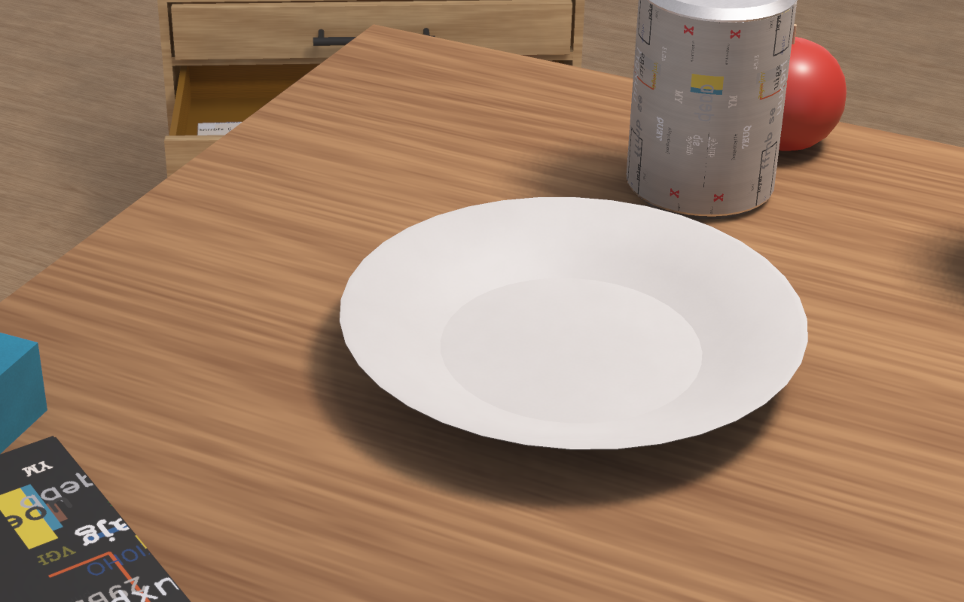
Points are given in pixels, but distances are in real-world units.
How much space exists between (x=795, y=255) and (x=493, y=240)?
14.4 centimetres

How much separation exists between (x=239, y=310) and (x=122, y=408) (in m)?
0.085

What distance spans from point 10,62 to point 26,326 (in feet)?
8.003

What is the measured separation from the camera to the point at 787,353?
717 millimetres

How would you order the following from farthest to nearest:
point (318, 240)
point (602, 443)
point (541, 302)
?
point (318, 240), point (541, 302), point (602, 443)

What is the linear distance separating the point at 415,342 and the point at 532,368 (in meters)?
0.051

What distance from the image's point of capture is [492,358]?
29.14 inches

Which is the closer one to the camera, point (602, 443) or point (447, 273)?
point (602, 443)

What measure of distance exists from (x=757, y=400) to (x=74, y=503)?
0.263 metres

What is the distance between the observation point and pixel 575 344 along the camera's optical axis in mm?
751

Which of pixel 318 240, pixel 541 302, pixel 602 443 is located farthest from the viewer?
pixel 318 240

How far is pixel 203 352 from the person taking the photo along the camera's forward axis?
0.747 m

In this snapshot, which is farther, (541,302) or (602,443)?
(541,302)

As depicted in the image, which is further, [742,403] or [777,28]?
[777,28]

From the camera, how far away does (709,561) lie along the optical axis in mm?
638

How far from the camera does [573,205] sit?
2.686 ft

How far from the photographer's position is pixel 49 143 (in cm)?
281.8

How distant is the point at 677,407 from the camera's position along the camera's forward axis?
707 millimetres

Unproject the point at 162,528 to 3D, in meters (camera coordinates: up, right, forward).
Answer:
(-0.084, -0.118, 0.648)

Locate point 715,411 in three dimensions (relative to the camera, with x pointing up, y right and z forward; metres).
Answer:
(-0.044, 0.092, 0.688)

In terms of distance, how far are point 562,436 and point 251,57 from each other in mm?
1638

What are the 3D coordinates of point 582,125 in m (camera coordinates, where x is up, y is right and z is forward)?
(0.094, 0.054, 0.939)

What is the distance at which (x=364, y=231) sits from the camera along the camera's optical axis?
2.748ft
